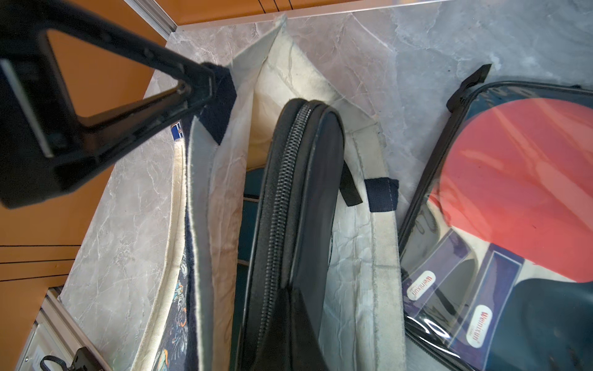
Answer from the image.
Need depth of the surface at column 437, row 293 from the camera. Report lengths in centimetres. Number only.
22.8
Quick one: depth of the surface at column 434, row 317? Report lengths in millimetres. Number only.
222
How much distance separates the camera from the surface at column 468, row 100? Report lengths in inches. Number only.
9.9
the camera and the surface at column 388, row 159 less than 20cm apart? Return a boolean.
False
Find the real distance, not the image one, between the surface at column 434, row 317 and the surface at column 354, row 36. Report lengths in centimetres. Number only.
39.6
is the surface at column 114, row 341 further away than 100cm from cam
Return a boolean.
False
